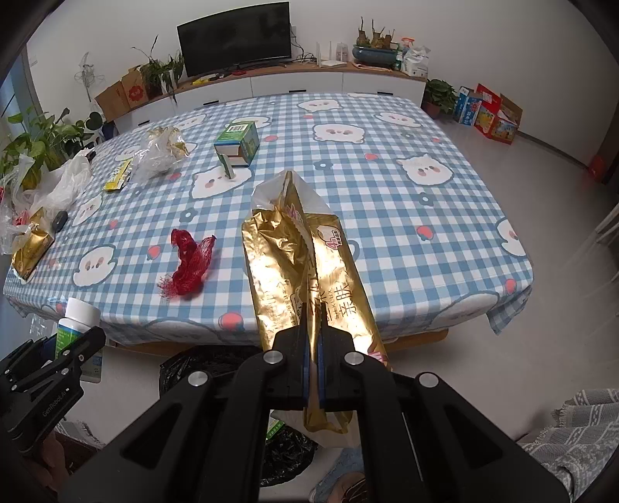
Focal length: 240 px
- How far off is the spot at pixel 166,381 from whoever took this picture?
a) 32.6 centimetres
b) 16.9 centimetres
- a)
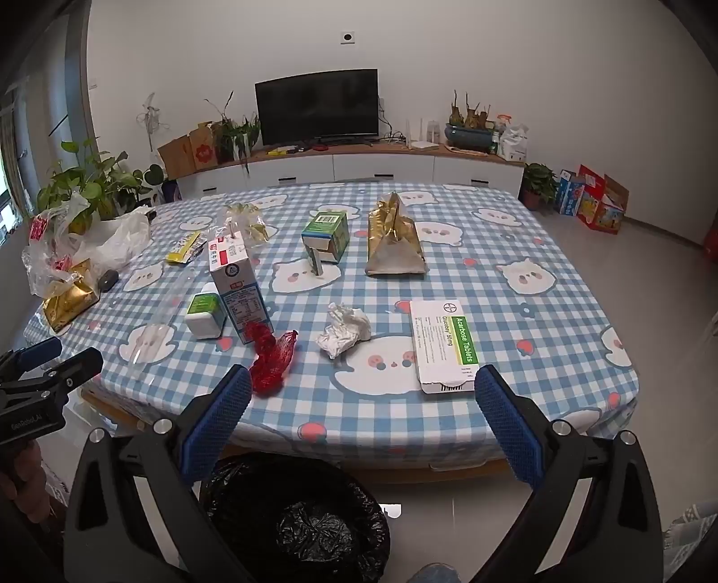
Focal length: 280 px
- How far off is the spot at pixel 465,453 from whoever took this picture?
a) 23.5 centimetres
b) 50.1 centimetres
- a)
